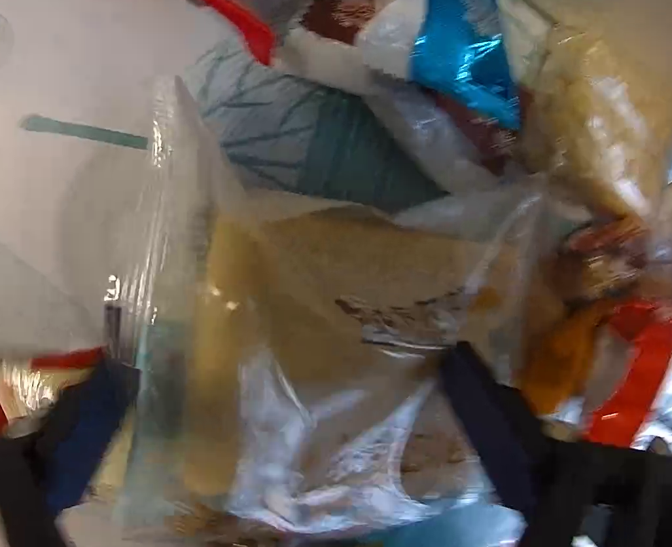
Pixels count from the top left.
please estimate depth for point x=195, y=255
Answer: roughly 8.9 cm
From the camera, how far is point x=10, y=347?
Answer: roughly 8.8 cm
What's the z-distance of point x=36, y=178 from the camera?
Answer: roughly 7.8 cm
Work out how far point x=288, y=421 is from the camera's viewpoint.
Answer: roughly 10.2 cm
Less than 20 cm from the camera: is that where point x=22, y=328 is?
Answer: yes
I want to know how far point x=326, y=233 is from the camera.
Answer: roughly 10.6 cm
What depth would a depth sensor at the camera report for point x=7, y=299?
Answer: roughly 8.4 cm
